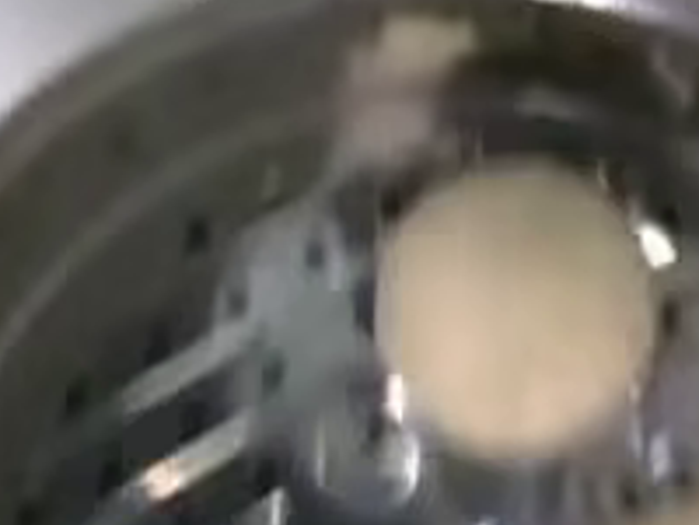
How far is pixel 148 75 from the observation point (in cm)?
26.7

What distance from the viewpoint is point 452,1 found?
0.285 metres

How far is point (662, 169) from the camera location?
323 mm

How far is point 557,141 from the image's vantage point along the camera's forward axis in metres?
0.329

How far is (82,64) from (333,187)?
0.089 meters

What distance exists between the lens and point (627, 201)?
0.325m

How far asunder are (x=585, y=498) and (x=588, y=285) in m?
0.062

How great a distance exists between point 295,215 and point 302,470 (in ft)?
0.231

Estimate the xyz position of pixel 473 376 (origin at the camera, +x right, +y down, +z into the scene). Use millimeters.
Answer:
(32, 29, 289)

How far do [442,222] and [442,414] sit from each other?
0.049 meters

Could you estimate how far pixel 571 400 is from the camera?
288 mm

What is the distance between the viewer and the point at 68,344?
1.057 ft

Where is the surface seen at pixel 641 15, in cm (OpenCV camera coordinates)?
(7.2, -6.1, 28.1)

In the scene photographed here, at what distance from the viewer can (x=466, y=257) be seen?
0.957 ft

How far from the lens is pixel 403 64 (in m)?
0.315

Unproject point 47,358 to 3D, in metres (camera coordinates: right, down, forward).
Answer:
(-0.078, 0.026, 0.321)

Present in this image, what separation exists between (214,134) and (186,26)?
59 mm

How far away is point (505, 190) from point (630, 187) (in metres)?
0.049
